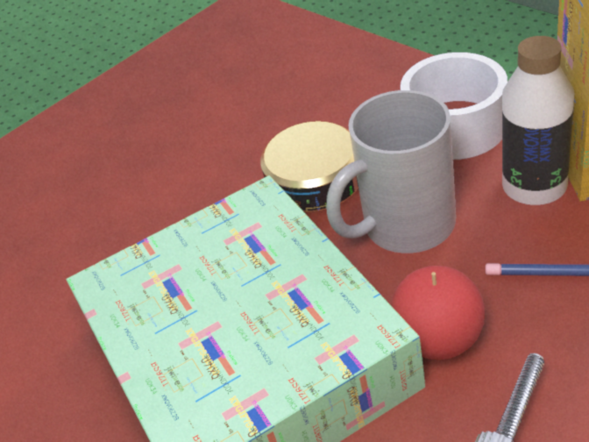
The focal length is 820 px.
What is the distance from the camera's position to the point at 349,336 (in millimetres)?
515

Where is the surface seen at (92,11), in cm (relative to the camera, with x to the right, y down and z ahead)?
(-63.4, -65.7, 260.6)

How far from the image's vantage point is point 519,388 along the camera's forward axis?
510mm

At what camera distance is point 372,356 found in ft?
1.643

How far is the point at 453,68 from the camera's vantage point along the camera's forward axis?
0.734 metres

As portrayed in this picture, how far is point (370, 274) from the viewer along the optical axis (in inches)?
24.60

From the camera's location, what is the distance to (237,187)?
2.382 ft

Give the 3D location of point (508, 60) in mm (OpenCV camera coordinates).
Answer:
(540, -406, 2044)

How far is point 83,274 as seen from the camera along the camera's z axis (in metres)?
0.599

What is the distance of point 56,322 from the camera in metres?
0.649

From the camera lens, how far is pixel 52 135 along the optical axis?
833 mm

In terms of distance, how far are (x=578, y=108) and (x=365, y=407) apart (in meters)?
0.272

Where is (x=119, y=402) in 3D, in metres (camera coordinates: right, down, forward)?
(-0.123, 0.128, 0.582)

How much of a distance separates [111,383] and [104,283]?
73mm

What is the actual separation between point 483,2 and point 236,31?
1.516 meters

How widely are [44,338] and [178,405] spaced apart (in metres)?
0.184

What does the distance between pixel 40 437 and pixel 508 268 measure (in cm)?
35.2
